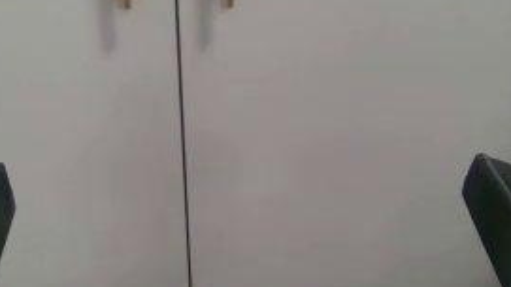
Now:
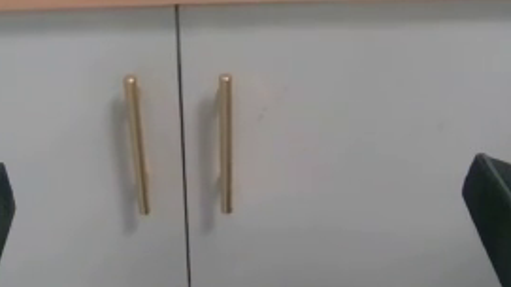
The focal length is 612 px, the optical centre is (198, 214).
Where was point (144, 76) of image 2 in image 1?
out of view
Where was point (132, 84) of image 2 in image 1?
out of view
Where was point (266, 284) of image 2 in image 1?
[275, 128]
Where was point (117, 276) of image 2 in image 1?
[96, 114]
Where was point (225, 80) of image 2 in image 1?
out of view
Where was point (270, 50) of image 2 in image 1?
out of view
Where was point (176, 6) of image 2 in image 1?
out of view
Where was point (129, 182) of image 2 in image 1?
out of view
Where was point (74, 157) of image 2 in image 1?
out of view
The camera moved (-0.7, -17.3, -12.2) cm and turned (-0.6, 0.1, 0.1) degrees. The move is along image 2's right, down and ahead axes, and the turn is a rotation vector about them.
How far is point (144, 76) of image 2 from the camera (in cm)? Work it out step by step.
In image 1: out of view, so can't triangulate
Estimated depth ≈ 54.9 cm
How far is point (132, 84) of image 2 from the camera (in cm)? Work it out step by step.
In image 1: out of view, so can't triangulate
Estimated depth ≈ 52.0 cm
